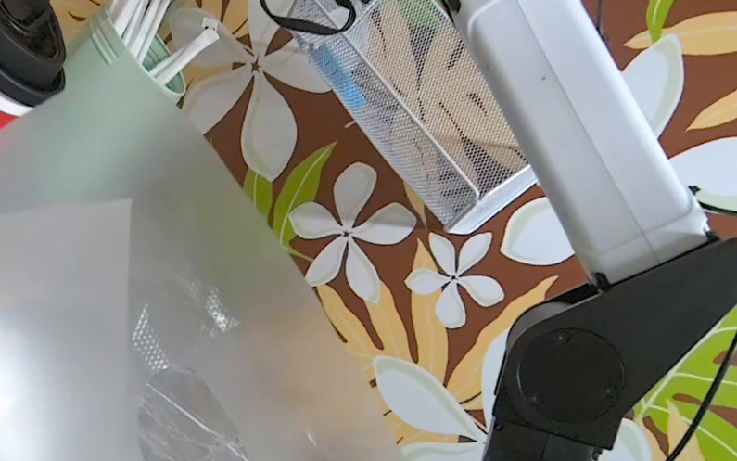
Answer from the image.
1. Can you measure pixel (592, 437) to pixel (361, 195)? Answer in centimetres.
My estimate is 44.5 centimetres.
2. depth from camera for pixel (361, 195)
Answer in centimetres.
Its depth is about 77.9 centimetres.
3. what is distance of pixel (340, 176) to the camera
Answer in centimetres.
Approximately 78.7 centimetres.
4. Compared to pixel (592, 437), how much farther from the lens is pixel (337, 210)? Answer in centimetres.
by 40.7 centimetres
